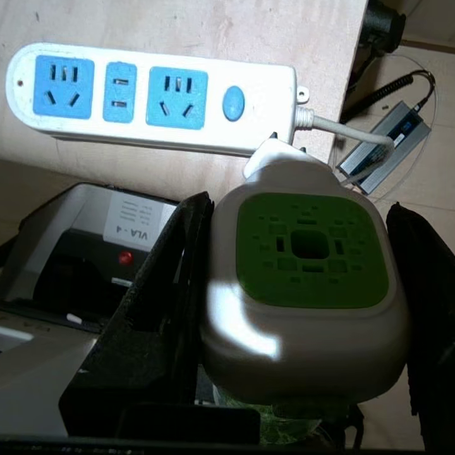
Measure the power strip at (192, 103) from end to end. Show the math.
Real size ≈ 17.0 cm
Edges: (6, 85), (295, 113)
Apparent size = √((295 − 6)² + (113 − 85)²) = 290 px
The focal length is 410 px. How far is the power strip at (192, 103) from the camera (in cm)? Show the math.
Distance from the camera = focal length × real size / apparent size = 410 × 17.0 / 290 = 24.0 cm
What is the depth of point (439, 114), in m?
0.993
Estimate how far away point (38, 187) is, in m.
1.075
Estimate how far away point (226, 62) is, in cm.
23.1
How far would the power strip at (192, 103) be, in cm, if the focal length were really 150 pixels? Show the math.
Distance from the camera = focal length × real size / apparent size = 150 × 17.0 / 290 = 8.8 cm
